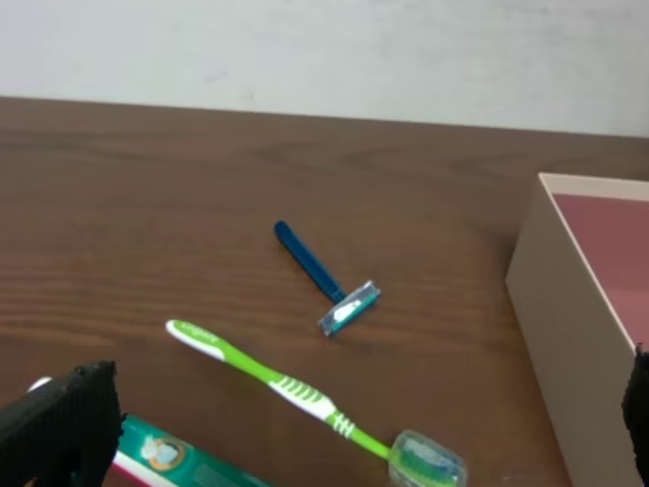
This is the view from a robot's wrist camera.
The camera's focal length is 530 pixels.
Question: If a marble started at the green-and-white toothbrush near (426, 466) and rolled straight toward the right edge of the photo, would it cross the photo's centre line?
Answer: no

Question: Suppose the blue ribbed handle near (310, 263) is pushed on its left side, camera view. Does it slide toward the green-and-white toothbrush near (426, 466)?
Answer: yes

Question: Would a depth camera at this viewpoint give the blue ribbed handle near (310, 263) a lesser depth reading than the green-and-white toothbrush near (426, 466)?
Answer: no

